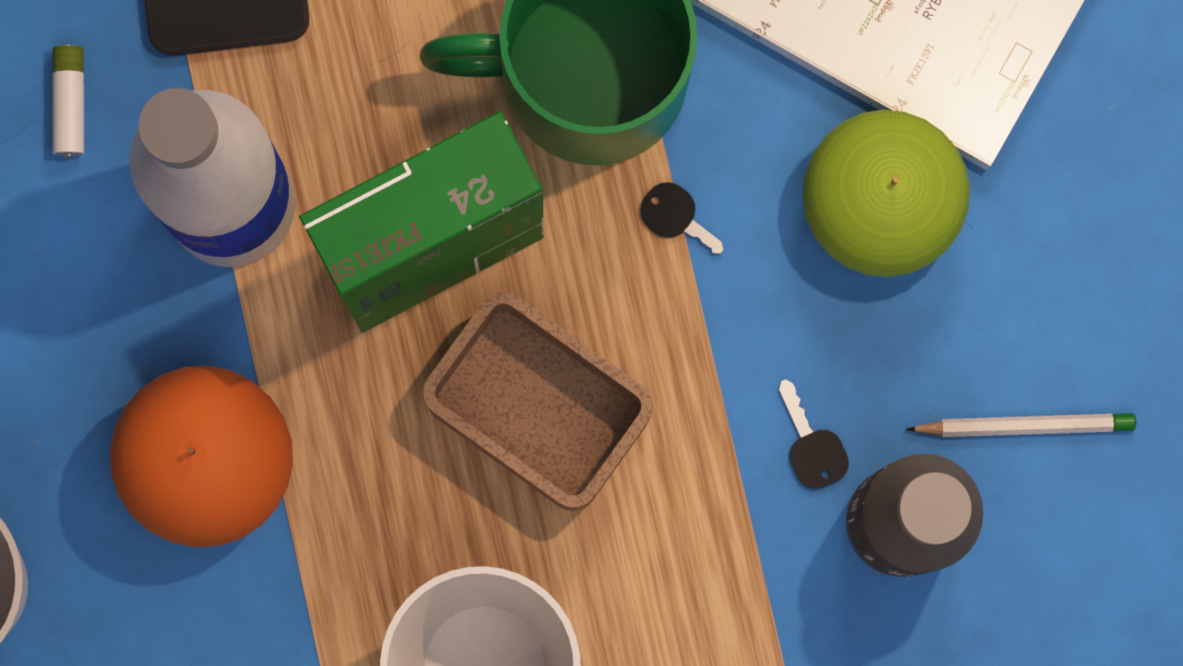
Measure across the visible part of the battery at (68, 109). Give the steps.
Actual span ~ 5.2 cm
Edge pixels: (68, 45), (68, 157)
Span in pixels = 157 - 45 = 112 px
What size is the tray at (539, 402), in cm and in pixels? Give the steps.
Actual span ~ 9.2 cm
Edge pixels: (455, 341), (620, 460)
Span in pixels = sqrt((620 - 455)**2 + (460 - 341)**2) = 203 px
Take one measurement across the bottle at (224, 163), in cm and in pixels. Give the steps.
Actual span ~ 5.9 cm
Edge pixels: (159, 220), (264, 129)
Span in pixels = sqrt((264 - 159)**2 + (220 - 129)**2) = 139 px
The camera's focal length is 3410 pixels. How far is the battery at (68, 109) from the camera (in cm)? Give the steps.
Distance from the camera = focal length * actual span / span in pixels = 3410 * 5.2 / 112 = 158.3 cm
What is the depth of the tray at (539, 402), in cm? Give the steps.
Distance from the camera = focal length * actual span / span in pixels = 3410 * 9.2 / 203 = 154.5 cm
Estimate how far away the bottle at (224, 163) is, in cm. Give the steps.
Distance from the camera = focal length * actual span / span in pixels = 3410 * 5.9 / 139 = 144.7 cm
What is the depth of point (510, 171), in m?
1.42
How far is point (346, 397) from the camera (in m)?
1.57
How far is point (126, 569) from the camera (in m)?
1.56
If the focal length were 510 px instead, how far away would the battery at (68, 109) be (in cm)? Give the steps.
Distance from the camera = focal length * actual span / span in pixels = 510 * 5.2 / 112 = 23.7 cm
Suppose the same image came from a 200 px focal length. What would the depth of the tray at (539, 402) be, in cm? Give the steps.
Distance from the camera = focal length * actual span / span in pixels = 200 * 9.2 / 203 = 9.1 cm
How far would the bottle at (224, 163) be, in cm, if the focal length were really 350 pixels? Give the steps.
Distance from the camera = focal length * actual span / span in pixels = 350 * 5.9 / 139 = 14.9 cm
